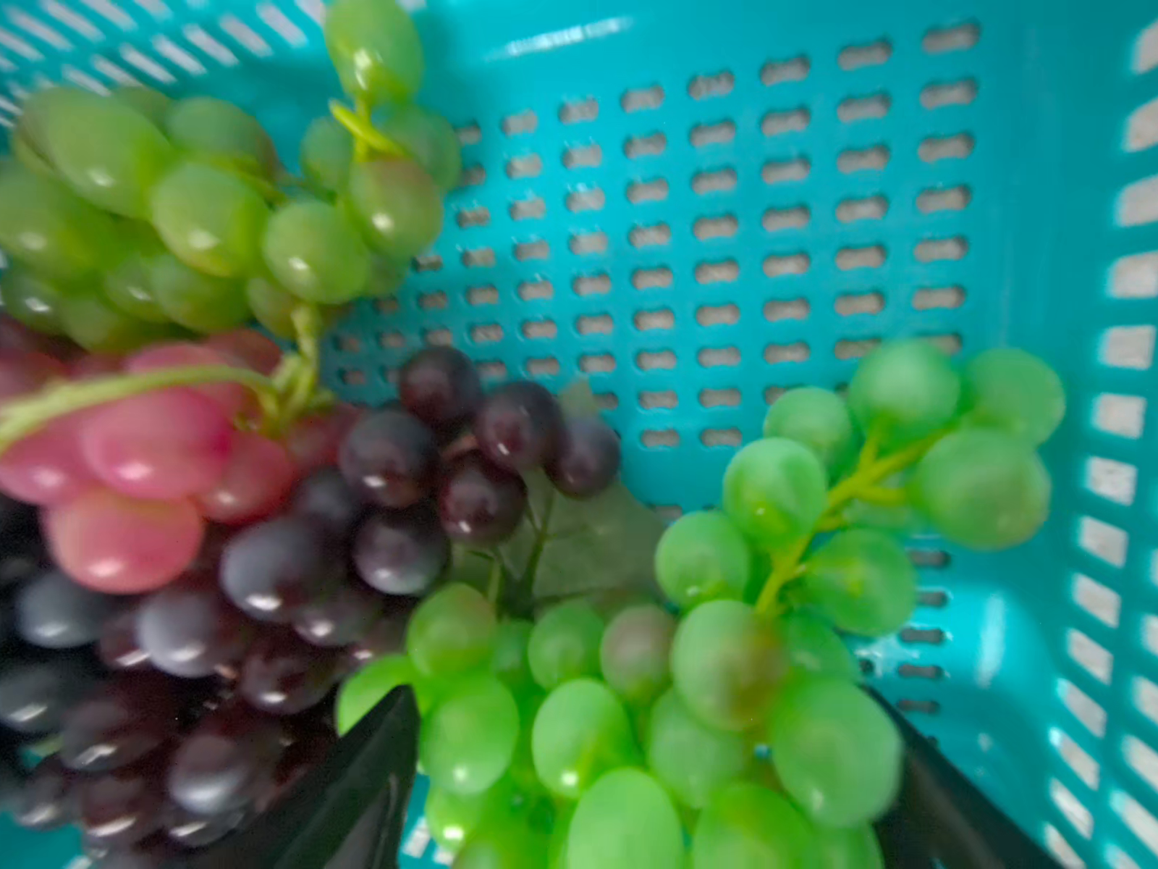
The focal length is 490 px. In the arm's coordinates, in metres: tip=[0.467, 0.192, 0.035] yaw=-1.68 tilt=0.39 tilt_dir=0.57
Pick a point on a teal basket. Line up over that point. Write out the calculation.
Teal basket: at (762, 185)
Spot straight below the gripper: (652, 712)
Error right in the image ≈ 0.015 m
Error up in the image ≈ 0.099 m
Image right, in the arm's axes = (cos(yaw), sin(yaw)) = (cos(-1.68), sin(-1.68)) = (-0.109, -0.994)
Image up, in the arm's axes = (-sin(yaw), cos(yaw)) = (0.994, -0.109)
Move = error right * image right + error up * image up = 0.015 * (-0.109, -0.994) + 0.099 * (0.994, -0.109) = (0.097, -0.026) m
Target = tip + move = (0.467, 0.192) + (0.097, -0.026) = (0.564, 0.166) m
Length of the move = sqrt(0.097^2 + (-0.026)^2) = 0.100 m
Already lined up (within 0.02 m)? 0.100 >= 0.02, so no
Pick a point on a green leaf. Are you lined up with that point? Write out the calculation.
Green leaf: at (583, 544)
Spot straight below the gripper: (652, 712)
Error right in the image ≈ -0.025 m
Error up in the image ≈ 0.020 m
Image right, in the arm's axes = (cos(yaw), sin(yaw)) = (cos(-1.68), sin(-1.68)) = (-0.109, -0.994)
Image up, in the arm's axes = (-sin(yaw), cos(yaw)) = (0.994, -0.109)
Move = error right * image right + error up * image up = -0.025 * (-0.109, -0.994) + 0.020 * (0.994, -0.109) = (0.023, 0.023) m
Target = tip + move = (0.467, 0.192) + (0.023, 0.023) = (0.490, 0.215) m
Length of the move = sqrt(0.023^2 + 0.023^2) = 0.033 m
Lined up (within 0.02 m)? 0.033 >= 0.02, so no
